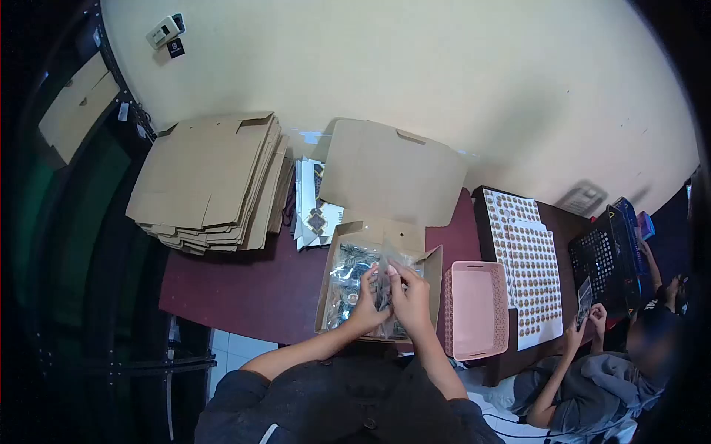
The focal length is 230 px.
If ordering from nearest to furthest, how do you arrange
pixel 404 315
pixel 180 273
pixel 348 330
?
pixel 404 315, pixel 348 330, pixel 180 273

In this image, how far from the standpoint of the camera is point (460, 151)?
72.2 cm

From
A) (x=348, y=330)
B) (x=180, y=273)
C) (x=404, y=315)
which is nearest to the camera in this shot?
(x=404, y=315)

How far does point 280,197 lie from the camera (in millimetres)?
751

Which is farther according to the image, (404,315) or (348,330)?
(348,330)

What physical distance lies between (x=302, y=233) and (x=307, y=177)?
0.207 metres

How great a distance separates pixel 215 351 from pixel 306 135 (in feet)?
4.696

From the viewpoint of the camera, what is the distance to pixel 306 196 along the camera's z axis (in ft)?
2.444

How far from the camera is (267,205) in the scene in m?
0.583

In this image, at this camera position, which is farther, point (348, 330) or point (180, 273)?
point (180, 273)

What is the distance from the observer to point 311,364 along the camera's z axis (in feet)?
0.986

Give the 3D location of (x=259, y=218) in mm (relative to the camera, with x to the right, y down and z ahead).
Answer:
(-267, -19, 564)

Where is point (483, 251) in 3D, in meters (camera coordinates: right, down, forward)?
(0.481, 0.100, 0.781)

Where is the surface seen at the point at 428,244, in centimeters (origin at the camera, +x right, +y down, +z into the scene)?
(24.6, 6.6, 77.8)

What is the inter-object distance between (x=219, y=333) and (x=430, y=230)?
4.482ft

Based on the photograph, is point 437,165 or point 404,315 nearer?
point 404,315

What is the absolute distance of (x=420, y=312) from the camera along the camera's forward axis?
349 millimetres

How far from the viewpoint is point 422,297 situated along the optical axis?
14.00 inches

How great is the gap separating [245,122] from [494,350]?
3.613 ft

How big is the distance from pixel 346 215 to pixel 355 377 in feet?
1.851

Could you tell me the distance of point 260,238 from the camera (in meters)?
0.548

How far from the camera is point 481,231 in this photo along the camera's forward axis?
82.0 centimetres

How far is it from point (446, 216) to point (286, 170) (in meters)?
0.604
